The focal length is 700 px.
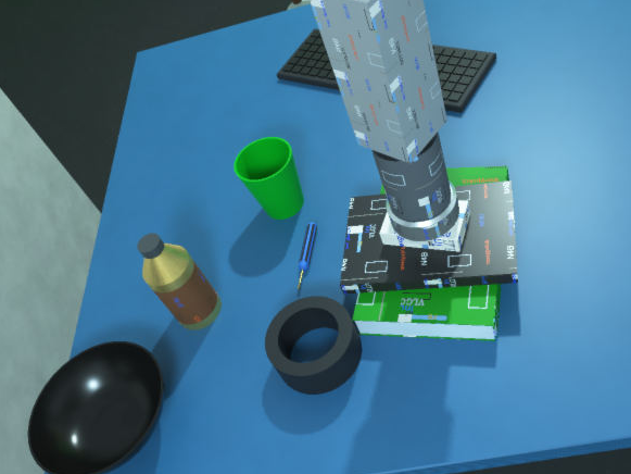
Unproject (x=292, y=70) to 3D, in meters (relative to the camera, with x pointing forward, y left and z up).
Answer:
(1.233, 0.040, 0.292)

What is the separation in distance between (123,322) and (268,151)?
0.320 meters

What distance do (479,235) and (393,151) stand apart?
19.3 cm

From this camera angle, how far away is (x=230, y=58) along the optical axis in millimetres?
1344

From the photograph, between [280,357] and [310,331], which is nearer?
[280,357]

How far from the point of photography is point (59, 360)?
1.526 meters

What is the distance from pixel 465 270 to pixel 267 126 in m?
0.494

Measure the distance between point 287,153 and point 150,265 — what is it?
0.264 m

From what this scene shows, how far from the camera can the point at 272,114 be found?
3.938ft

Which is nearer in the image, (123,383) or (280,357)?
(280,357)

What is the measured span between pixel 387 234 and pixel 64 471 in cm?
47.6

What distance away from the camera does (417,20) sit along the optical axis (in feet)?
2.102

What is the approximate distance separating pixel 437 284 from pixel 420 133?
207mm

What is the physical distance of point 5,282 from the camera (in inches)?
55.50

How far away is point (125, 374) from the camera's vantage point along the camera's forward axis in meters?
0.923

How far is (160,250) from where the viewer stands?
2.830 feet

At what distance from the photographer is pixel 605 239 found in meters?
0.858

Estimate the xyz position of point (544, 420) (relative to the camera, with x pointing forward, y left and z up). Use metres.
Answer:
(0.743, -0.244, -0.195)

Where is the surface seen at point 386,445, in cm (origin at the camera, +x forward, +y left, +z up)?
(77.7, -7.8, -23.0)

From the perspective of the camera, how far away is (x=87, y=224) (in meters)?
1.763
